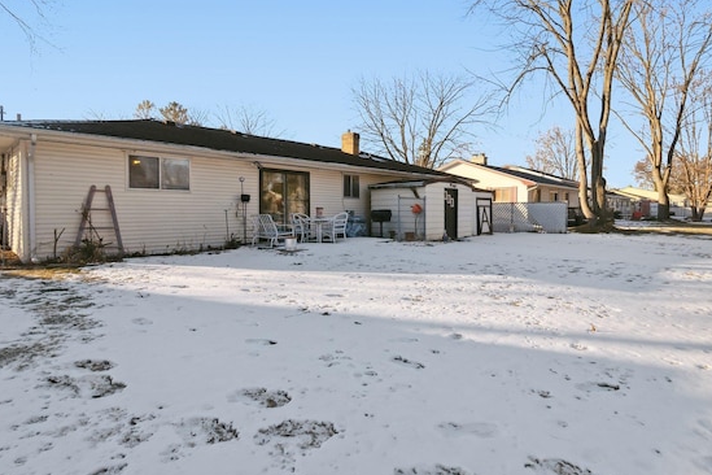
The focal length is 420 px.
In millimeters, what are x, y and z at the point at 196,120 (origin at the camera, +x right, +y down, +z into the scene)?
(-11976, -8829, 31514)

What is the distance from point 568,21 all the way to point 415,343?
21.1 metres

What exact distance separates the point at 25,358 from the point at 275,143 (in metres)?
13.1

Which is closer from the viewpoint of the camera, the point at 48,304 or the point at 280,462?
the point at 280,462

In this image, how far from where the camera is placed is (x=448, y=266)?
25.9 feet

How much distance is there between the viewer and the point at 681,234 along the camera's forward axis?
17.4 meters

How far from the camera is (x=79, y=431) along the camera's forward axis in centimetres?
207

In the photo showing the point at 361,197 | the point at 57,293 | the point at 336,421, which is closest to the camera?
the point at 336,421

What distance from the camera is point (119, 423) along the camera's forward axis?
7.03 ft

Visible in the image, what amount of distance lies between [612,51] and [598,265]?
1639 cm

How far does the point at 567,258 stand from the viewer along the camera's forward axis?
9.19m

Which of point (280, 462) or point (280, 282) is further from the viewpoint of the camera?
point (280, 282)

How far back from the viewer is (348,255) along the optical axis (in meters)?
9.35

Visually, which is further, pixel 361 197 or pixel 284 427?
pixel 361 197

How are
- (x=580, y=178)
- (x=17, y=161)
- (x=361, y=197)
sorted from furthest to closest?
(x=580, y=178)
(x=361, y=197)
(x=17, y=161)

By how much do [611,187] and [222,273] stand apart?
217 ft

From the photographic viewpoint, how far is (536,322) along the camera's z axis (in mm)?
4113

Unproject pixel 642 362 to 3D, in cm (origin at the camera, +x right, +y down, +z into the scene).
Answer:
(214, 94, 307)

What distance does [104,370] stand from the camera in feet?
9.28

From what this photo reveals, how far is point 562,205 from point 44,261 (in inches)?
776

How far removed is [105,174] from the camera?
919 centimetres

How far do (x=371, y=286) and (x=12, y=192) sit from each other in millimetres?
9326

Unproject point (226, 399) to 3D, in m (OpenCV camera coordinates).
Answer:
(-0.76, 0.95, 2.45)
